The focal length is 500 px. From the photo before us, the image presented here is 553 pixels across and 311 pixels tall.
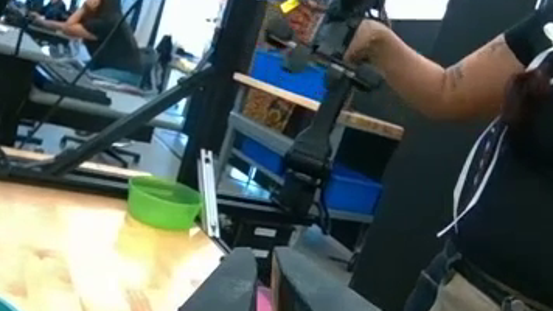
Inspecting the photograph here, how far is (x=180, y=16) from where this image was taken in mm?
4136

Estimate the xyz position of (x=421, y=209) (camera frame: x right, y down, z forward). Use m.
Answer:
(0.724, 0.275, 2.617)

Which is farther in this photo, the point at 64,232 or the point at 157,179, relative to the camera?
the point at 157,179

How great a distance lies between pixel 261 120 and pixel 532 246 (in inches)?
117.21

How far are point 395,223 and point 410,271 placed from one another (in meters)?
0.300

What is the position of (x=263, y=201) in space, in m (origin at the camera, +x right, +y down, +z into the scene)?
(-0.028, 0.089, 0.974)

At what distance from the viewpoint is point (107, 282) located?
1.673 feet

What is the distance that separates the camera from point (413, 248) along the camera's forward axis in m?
2.588

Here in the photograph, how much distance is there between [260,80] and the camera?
336.6cm

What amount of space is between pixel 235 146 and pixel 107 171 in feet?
9.375

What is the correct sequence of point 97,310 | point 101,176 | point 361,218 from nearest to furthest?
point 97,310 < point 101,176 < point 361,218

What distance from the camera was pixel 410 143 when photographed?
281.3cm

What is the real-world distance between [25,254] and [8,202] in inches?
5.50

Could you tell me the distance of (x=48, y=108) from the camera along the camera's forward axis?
3.258 feet

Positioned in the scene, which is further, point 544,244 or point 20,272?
point 544,244

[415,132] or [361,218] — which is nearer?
[415,132]

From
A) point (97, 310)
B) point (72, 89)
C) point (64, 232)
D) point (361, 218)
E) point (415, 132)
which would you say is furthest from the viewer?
point (361, 218)

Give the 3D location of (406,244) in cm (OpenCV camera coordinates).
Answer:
(65.7, 46.2, 263.9)

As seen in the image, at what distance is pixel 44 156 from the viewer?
31.25 inches

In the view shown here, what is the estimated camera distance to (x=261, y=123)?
11.680 ft

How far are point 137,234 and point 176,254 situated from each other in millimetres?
65

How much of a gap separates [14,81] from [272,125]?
2679 mm

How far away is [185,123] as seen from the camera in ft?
2.821
